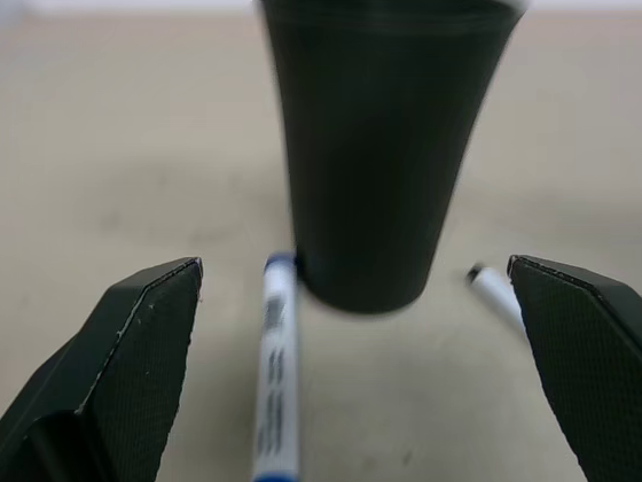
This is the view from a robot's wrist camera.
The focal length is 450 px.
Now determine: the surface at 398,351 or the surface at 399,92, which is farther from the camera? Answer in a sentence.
That would be the surface at 398,351.
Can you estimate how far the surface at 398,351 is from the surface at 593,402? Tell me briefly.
Straight line: 10.4 centimetres.
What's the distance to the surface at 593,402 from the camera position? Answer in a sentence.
The camera is 7.3 centimetres from the surface at 593,402.
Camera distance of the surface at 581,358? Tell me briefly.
Depth: 7.6 centimetres.
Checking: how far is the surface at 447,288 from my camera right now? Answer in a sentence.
Its depth is about 20.2 centimetres.
